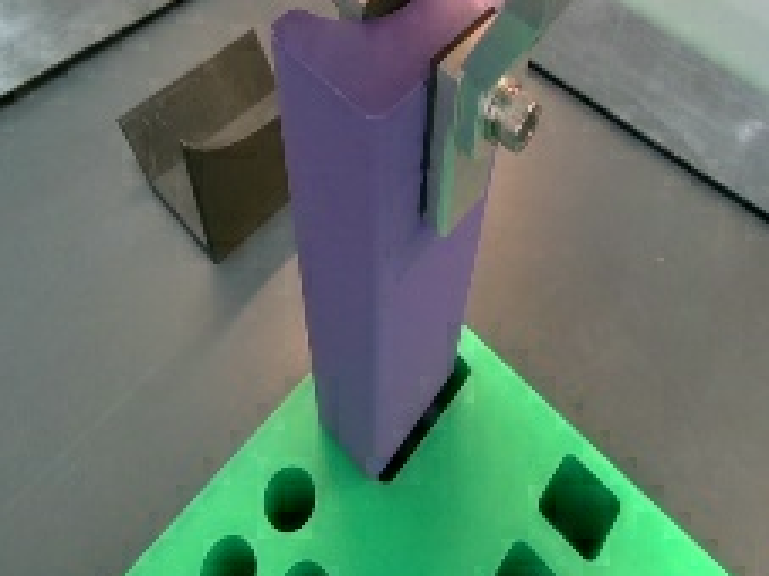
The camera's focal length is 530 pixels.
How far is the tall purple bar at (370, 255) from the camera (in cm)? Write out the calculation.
True size ≈ 14.1 cm
Endpoints: (361, 465), (382, 18)
Size in the image = sqrt((382 - 361)^2 + (465 - 18)^2) = 447 px
Distance from the camera = focal length * true size / size in the image = 530 * 14.1 / 447 = 16.7 cm
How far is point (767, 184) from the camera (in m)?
0.368
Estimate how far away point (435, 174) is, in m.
0.135
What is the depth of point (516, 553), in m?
0.220
